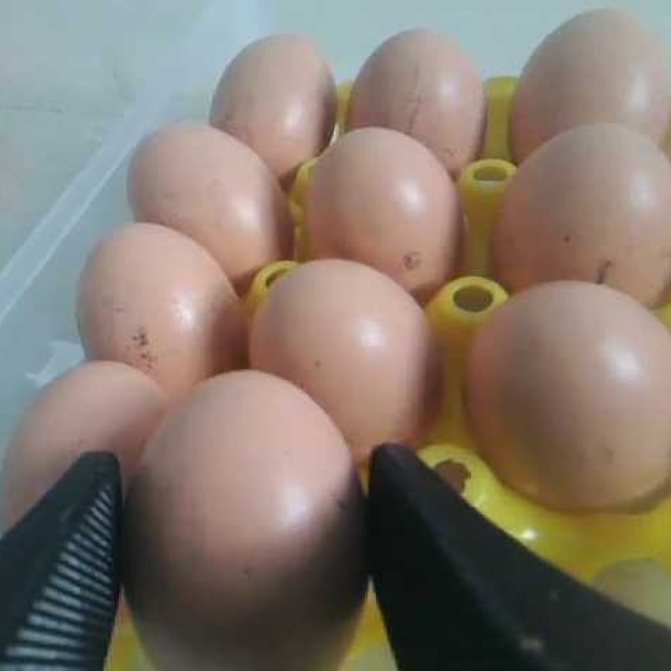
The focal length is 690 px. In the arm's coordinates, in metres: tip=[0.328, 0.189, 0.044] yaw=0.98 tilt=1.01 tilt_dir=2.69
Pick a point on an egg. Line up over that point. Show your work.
Egg: pixel (243, 548)
Going straight down, the gripper lands at: (242, 502)
Offset right in the picture ≈ 0.004 m
Offset up in the picture ≈ -0.013 m
Picture right, in the arm's axes = (cos(yaw), sin(yaw)) = (cos(0.98), sin(0.98)) = (0.557, 0.830)
Picture up, in the arm's axes = (-sin(yaw), cos(yaw)) = (-0.830, 0.557)
Move = offset right × picture right + offset up × picture up = 0.004 × (0.557, 0.830) + (-0.013) × (-0.830, 0.557) = (0.013, -0.004) m
Target = tip + move = (0.328, 0.189) + (0.013, -0.004) = (0.341, 0.185) m
Distance to move = √(0.013² + (-0.004)²) = 0.014 m
Lined up to begin with (within 0.02 m)? 0.014 < 0.02, so yes
